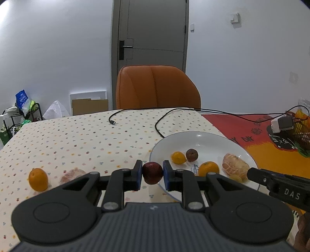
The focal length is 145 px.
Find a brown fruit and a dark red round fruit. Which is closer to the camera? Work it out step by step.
Brown fruit: pixel (192, 154), depth ≈ 27.3 cm
Dark red round fruit: pixel (152, 173), depth ≈ 12.9 cm
Depths: 12.9 < 27.3
Closer to the camera: dark red round fruit
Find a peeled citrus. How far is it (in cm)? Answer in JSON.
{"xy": [234, 167], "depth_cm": 23.3}
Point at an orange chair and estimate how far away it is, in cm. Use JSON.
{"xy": [157, 87], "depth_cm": 70.0}
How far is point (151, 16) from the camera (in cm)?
126.3
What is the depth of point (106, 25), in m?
1.208
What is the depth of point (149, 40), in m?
1.400
